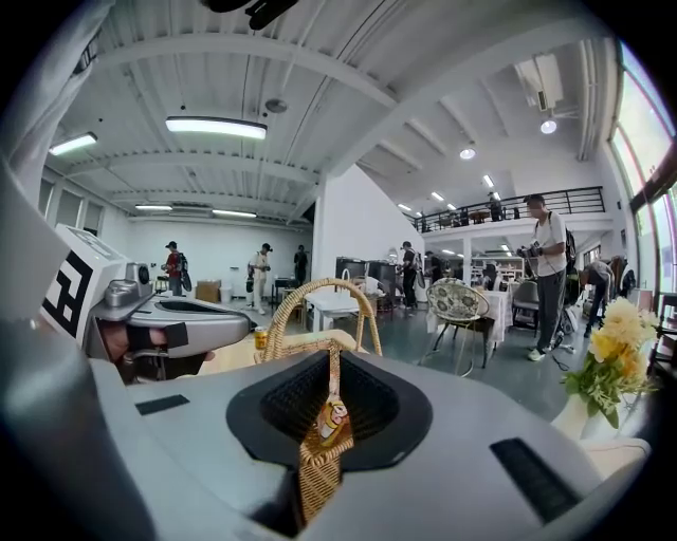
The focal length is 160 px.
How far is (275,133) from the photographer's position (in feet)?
5.25

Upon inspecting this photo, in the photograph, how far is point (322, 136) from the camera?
1.70 metres

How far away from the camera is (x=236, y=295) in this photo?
4313 millimetres

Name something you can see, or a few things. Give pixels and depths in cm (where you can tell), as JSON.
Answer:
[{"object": "packet", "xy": [327, 414]}, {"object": "basket handle", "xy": [282, 312], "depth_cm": 15.0}]

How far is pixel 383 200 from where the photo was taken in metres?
3.77

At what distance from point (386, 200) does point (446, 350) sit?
3645mm

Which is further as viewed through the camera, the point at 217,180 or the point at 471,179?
the point at 471,179

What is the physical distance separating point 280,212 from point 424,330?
4.33 metres

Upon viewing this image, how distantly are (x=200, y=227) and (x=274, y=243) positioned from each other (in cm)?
225.5

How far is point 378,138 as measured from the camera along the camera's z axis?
4.733 ft

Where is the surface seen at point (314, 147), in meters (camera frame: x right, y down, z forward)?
(-0.299, -1.753, 1.909)

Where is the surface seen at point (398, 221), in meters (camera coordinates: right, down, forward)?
(1.701, -1.380, 4.102)

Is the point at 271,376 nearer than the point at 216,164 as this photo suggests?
Yes

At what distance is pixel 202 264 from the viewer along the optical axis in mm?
3796

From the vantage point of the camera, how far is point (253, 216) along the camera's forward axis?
12.835ft

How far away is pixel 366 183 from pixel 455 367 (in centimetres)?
377.2

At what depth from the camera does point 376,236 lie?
3.60 m

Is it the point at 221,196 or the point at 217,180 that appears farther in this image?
the point at 221,196
